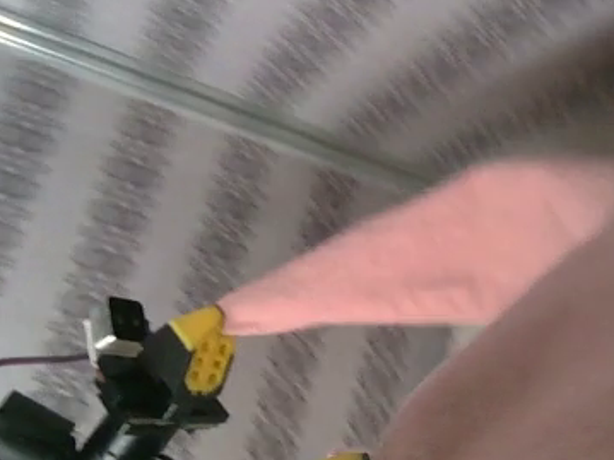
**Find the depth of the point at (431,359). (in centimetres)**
roughly 98.8 cm

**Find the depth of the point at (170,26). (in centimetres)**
roughly 79.2 cm

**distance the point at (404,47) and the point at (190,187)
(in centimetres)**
roughly 35.5 cm

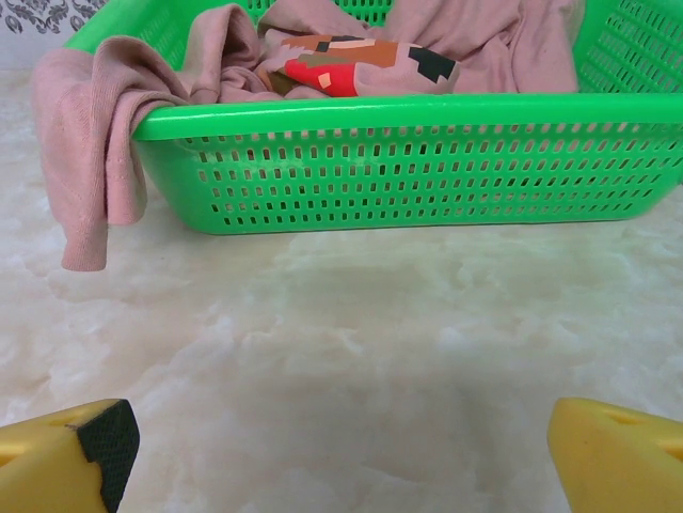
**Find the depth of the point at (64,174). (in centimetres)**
roughly 16.7 cm

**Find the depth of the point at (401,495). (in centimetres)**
roughly 15.9 cm

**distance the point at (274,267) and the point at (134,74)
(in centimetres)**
roughly 11.5 cm

